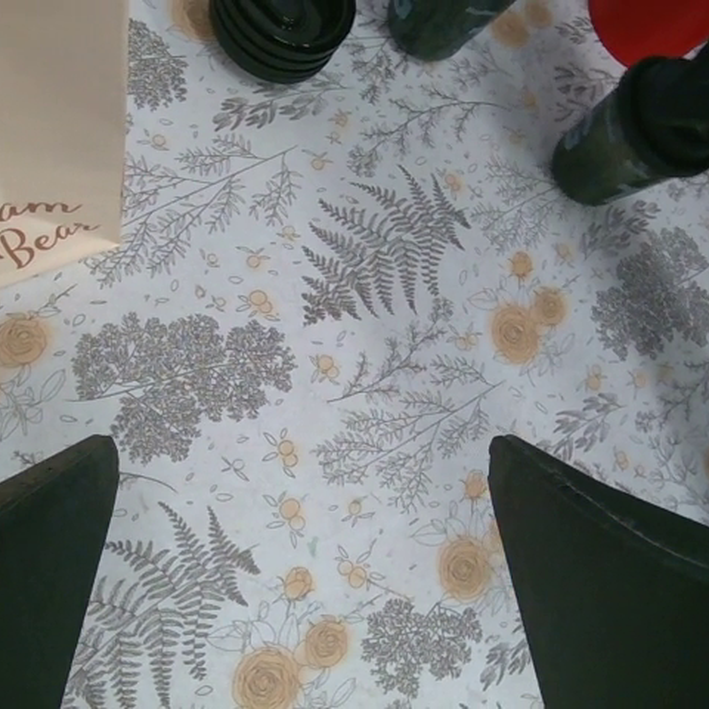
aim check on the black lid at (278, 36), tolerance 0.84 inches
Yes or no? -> no
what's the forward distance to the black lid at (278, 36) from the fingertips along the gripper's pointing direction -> Roughly 13.2 inches ahead of the tips.
